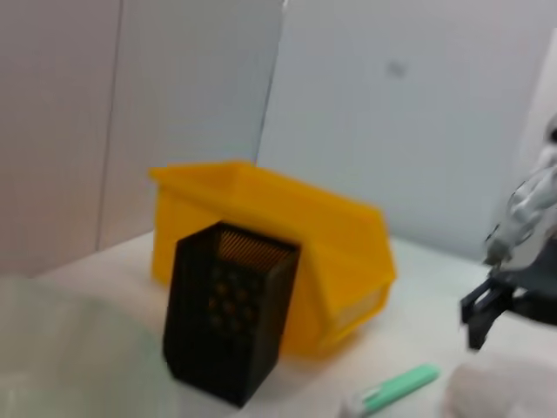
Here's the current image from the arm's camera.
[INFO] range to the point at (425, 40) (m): 0.802
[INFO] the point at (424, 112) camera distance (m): 0.824
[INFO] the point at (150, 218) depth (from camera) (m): 0.655
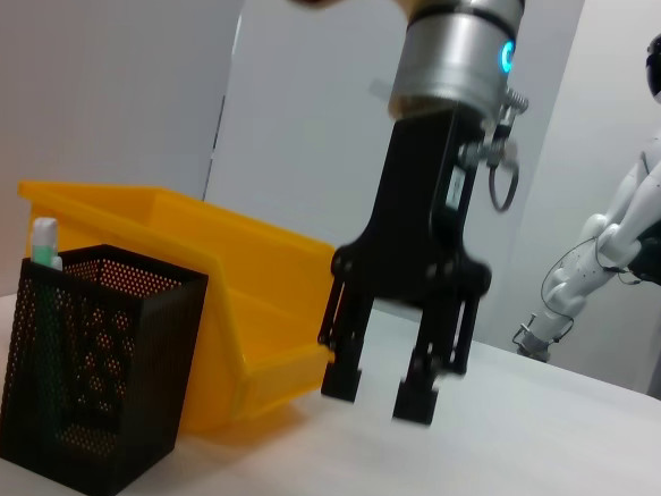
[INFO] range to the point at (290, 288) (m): 0.523
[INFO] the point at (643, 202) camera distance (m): 1.752
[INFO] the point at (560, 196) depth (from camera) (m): 2.465
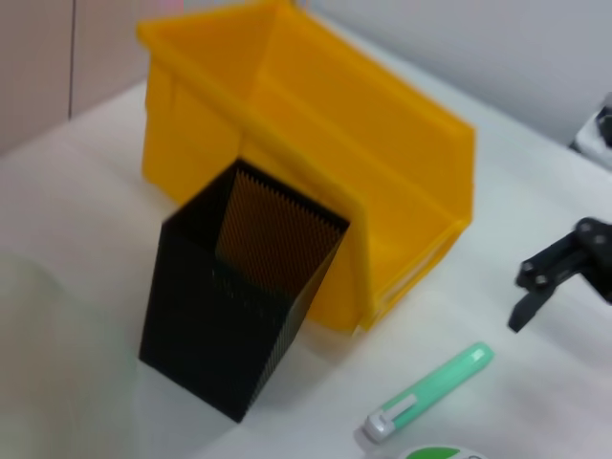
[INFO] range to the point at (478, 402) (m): 0.388
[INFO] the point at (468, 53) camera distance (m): 0.713
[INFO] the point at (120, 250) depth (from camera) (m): 0.387
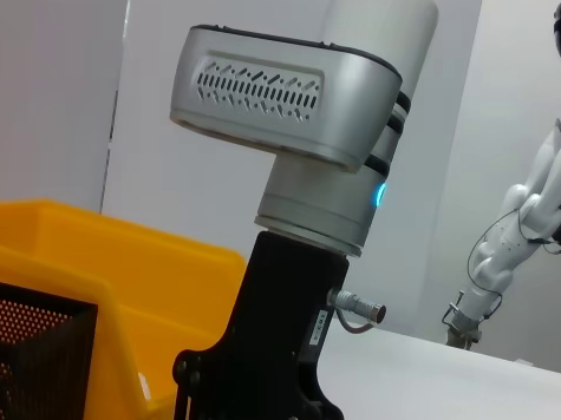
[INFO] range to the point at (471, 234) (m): 2.505
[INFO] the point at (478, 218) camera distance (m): 2.496
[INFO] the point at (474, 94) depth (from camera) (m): 2.452
